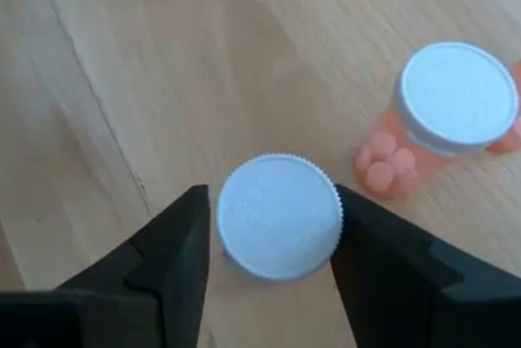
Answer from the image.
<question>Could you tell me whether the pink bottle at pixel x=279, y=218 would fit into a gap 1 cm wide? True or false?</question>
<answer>False.</answer>
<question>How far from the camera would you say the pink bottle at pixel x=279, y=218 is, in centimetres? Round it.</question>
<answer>9 cm.</answer>
